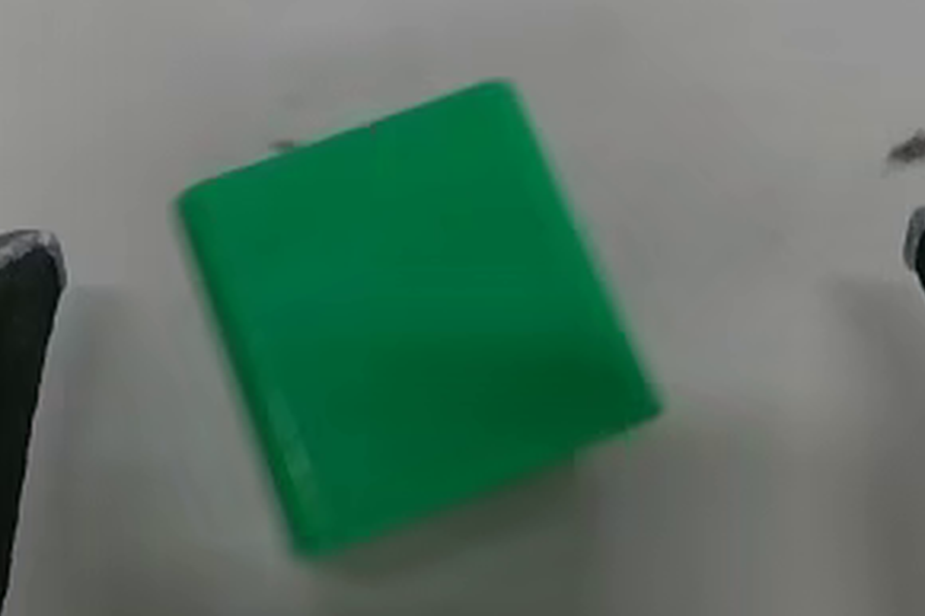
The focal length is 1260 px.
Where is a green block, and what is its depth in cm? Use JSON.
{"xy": [416, 320], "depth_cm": 9.4}
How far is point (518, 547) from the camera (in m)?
0.100
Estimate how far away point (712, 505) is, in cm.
10.1
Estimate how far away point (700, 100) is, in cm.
11.6
